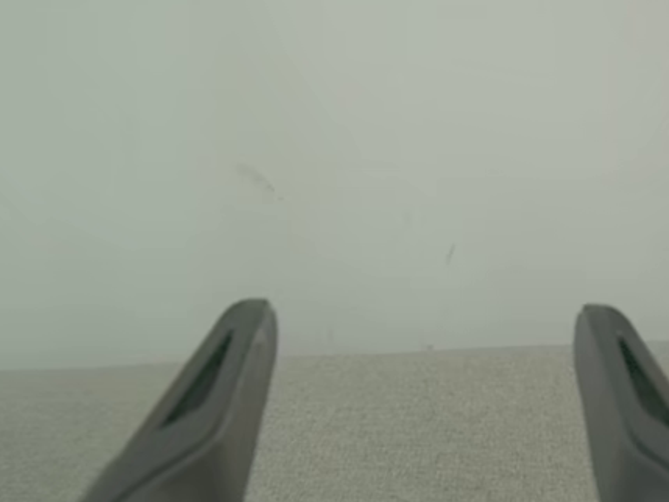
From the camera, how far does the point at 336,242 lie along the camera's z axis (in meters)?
0.667

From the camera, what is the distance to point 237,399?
91 millimetres

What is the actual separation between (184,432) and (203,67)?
58.7cm

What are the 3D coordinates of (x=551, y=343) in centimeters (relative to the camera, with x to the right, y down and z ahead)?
(18.8, 8.3, 65.2)

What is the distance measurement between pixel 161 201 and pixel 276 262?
0.115m

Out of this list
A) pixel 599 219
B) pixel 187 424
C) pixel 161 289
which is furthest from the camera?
pixel 161 289

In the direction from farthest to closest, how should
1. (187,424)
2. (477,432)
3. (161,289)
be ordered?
1. (161,289)
2. (477,432)
3. (187,424)

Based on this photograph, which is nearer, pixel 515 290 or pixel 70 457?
pixel 70 457

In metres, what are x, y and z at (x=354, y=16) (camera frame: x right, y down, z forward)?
(0.015, -0.183, 0.594)

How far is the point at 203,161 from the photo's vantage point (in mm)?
671

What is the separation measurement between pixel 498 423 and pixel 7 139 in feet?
1.766

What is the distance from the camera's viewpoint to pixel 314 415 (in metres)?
0.402

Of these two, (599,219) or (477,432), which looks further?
(599,219)

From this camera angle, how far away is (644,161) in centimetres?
57.5

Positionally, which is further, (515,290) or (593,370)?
(515,290)

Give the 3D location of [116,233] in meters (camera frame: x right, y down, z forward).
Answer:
(-0.195, -0.015, 0.718)

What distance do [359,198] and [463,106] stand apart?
0.119m

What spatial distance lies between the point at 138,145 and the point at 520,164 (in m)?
0.328

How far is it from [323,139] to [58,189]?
25.3cm

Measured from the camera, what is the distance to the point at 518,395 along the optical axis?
1.284ft

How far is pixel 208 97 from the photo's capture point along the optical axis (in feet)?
2.128

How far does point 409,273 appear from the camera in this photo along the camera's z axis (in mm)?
662

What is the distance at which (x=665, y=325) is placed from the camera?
2.035ft
